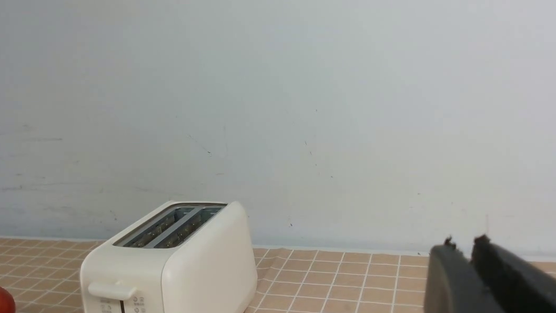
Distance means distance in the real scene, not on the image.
Now find how far the spot at (406,220) is from the spot at (83,35).
=> 26.5 inches
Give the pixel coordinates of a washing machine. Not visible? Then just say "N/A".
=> N/A
At which pixel can you see the bread machine, and how far away, in inches? Not visible? Then just say "N/A".
=> (192,276), 20.5 inches
Find the real distance, not the image one, between the spot at (290,10) and the spot at (6,71).
=> 23.9 inches
